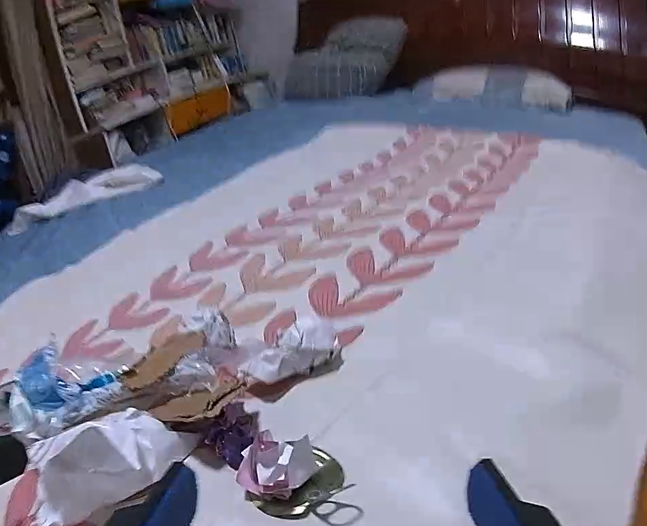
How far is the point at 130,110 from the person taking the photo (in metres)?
1.974

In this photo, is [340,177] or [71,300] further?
[340,177]

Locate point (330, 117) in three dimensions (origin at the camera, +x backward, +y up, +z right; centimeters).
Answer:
(-140.8, 51.4, 2.3)

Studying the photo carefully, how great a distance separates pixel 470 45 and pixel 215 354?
1.818 metres

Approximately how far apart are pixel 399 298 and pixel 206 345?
195mm

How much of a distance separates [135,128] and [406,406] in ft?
7.343

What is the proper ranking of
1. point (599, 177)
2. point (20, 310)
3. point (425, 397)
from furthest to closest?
point (599, 177)
point (20, 310)
point (425, 397)

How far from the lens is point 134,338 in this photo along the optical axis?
1.491 feet

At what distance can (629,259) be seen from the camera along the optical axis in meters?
0.439

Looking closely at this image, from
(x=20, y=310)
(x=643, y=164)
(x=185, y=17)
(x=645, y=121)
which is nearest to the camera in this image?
(x=20, y=310)

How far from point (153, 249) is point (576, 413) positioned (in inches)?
26.31

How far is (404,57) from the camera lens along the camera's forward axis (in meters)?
1.833

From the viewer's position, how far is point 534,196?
60.3 centimetres

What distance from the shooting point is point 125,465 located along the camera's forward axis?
8.33 inches

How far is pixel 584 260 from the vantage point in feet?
1.398

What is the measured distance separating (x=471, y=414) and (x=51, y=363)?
1.246 feet

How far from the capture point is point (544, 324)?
338 mm

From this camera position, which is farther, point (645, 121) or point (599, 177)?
point (645, 121)

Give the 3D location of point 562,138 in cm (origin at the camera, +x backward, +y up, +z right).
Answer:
(-92.4, 35.6, 60.1)

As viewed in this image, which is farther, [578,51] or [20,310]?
[578,51]

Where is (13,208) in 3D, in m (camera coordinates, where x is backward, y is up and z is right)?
(-1.484, 0.329, -1.359)

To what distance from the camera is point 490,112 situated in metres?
1.231

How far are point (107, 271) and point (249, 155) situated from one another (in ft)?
2.029
